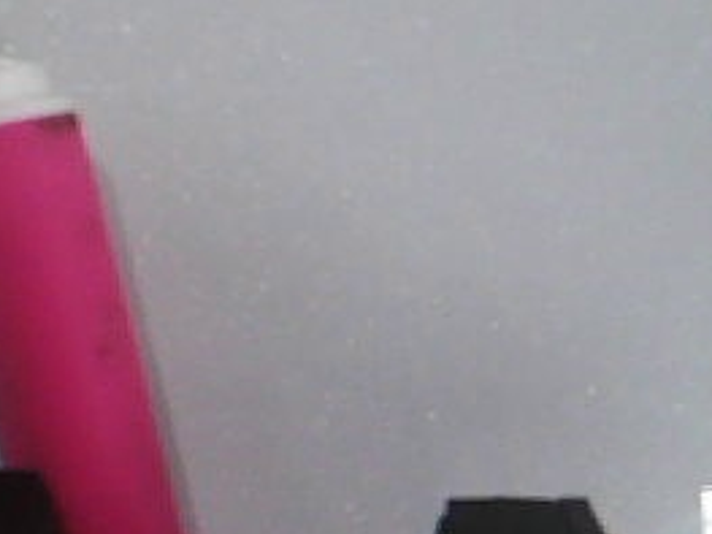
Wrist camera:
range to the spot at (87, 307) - 118 mm
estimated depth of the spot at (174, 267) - 135 mm
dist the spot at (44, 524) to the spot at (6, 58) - 47 mm
